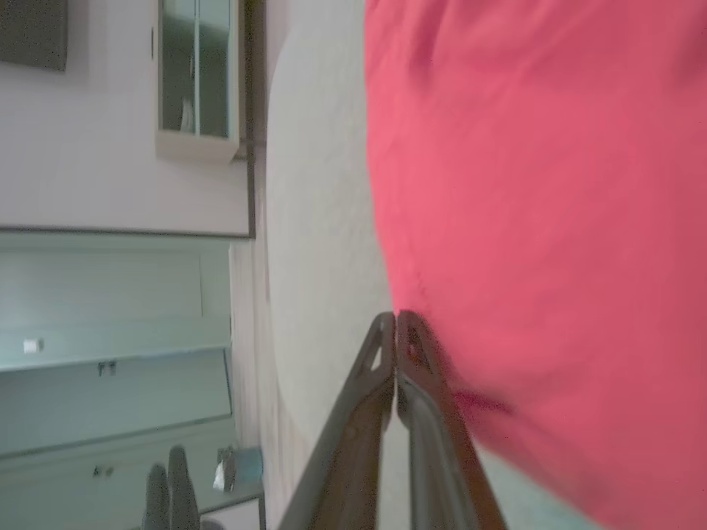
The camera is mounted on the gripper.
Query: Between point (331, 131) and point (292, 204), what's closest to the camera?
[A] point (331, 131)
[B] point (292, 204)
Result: A
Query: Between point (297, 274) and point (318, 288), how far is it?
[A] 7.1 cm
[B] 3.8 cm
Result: A
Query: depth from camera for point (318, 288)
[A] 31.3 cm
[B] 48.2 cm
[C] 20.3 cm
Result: A
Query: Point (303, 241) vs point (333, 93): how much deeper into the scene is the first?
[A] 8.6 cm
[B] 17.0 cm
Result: A
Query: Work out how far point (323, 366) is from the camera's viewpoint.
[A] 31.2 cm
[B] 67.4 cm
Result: A
